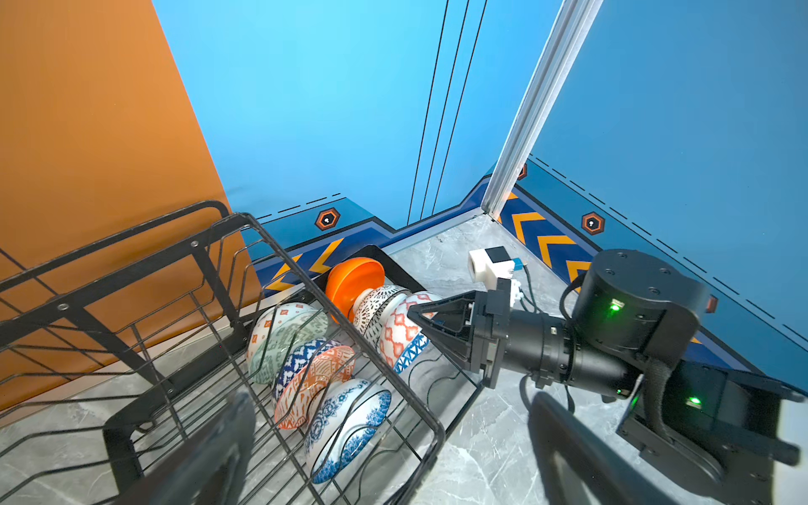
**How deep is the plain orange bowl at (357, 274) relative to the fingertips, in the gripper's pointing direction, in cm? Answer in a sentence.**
The remaining forward travel before the fingers are even with the plain orange bowl at (357, 274) is 31.9 cm.

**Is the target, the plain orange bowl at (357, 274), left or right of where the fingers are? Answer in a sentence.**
To center on the plain orange bowl at (357, 274), the arm must translate left.

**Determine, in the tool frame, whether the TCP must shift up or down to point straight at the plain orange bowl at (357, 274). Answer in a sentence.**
To aim directly at the plain orange bowl at (357, 274), the end effector must shift, in its own frame, down.

